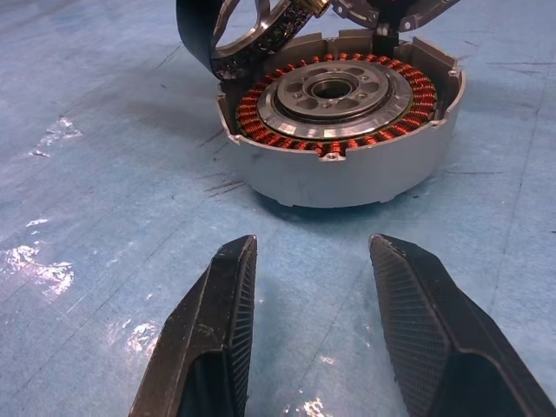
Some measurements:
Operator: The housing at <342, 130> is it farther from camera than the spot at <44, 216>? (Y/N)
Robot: N
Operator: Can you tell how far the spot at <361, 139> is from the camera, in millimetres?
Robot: 118
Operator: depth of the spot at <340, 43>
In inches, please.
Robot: 6.5
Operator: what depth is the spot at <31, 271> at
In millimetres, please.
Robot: 136
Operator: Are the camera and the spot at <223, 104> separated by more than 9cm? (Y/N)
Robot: Y
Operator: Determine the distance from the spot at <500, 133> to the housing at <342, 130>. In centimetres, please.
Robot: 8.0
